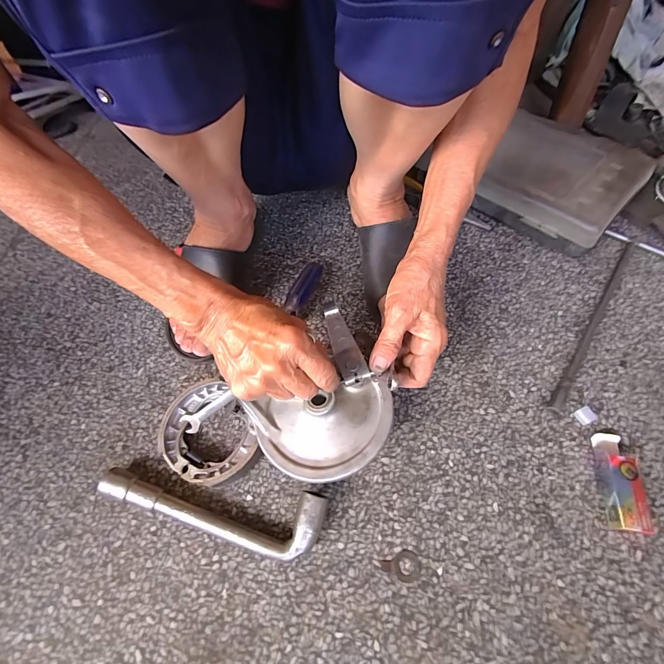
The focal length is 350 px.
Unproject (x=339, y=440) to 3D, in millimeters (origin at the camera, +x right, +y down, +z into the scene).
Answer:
(7, 98, 319)

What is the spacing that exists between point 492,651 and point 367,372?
9.57 inches

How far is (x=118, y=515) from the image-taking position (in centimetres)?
34.0

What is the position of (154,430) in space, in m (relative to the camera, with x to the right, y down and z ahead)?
(-0.191, 0.106, 0.381)

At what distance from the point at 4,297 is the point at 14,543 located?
325 mm

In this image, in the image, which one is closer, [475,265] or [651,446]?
[651,446]

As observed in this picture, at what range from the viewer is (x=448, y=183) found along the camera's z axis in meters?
0.323

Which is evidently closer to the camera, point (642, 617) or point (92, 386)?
point (642, 617)

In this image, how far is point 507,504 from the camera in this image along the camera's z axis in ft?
1.101

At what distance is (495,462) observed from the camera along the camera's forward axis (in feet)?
1.159

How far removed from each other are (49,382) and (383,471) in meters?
0.395

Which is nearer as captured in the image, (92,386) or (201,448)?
(201,448)

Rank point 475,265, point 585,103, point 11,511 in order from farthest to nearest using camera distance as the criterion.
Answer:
point 585,103 → point 475,265 → point 11,511

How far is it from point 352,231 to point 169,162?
0.280m

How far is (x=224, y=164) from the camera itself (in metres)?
0.337

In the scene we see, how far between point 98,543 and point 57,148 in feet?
1.114

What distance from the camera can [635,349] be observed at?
1.350 ft

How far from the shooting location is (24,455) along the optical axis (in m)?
0.373

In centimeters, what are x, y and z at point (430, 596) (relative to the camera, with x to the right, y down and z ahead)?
(8.4, 22.6, 30.2)

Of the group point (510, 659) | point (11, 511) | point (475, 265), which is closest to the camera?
point (510, 659)

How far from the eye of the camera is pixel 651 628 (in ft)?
0.950

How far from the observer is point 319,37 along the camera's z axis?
0.815ft

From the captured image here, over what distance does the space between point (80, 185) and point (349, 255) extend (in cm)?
31.9
